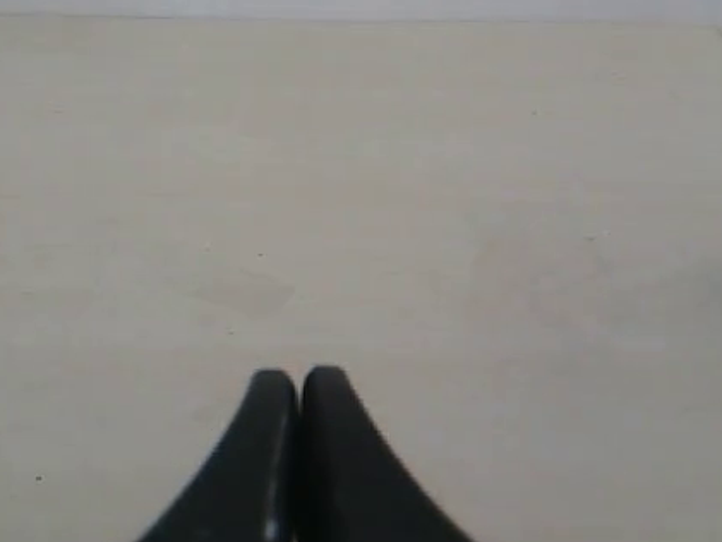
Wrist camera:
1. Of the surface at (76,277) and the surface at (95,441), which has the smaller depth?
The surface at (95,441).
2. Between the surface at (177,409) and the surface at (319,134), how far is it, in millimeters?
229 mm.
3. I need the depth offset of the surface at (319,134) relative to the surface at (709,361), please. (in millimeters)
133 mm.
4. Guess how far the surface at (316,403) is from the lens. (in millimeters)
106 mm.
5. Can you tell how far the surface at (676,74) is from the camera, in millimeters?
604 mm.
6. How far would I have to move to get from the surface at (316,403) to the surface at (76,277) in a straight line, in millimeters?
319 mm.
